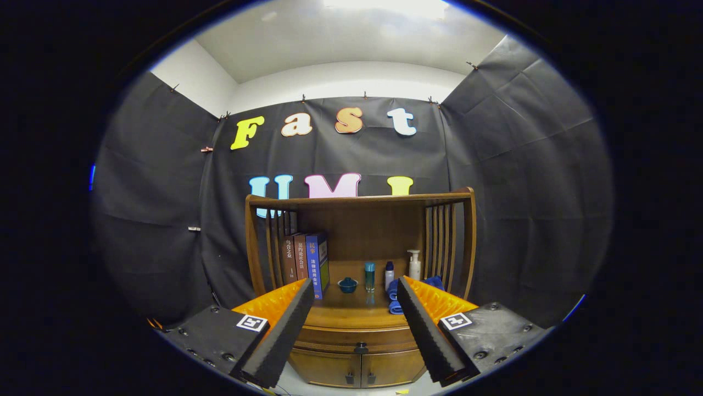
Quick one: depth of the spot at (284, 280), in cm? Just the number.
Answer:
52.1
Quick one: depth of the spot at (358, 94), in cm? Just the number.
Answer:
129.8
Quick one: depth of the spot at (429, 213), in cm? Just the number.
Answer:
66.8
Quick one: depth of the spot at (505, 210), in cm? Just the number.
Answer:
70.6
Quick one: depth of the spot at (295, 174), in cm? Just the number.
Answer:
109.1
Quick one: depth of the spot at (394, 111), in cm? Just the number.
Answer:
120.4
